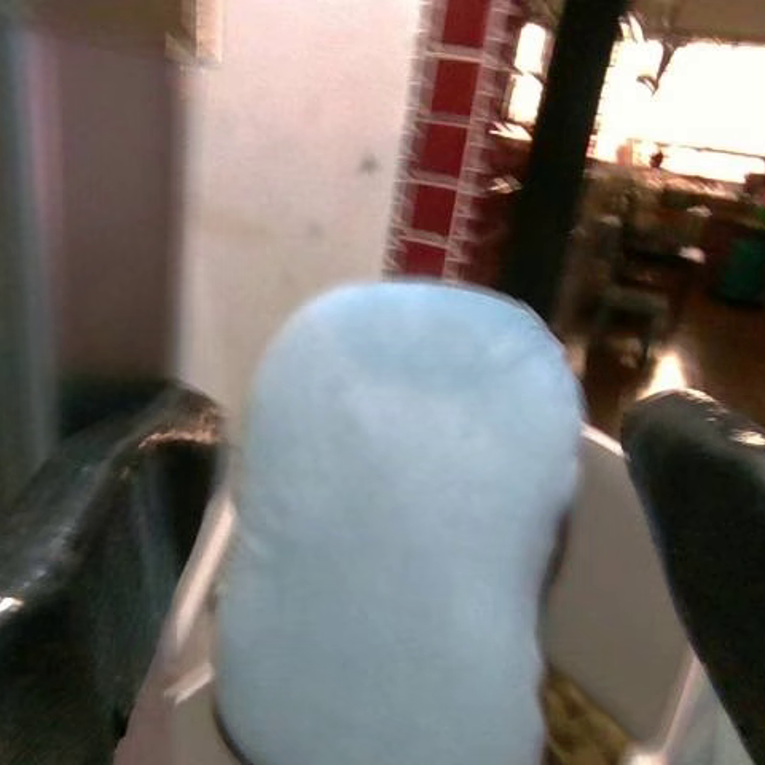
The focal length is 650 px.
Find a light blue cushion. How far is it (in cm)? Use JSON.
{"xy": [400, 509], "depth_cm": 46.1}
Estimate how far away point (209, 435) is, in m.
0.087
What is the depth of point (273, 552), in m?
0.506
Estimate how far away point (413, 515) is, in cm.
45.7
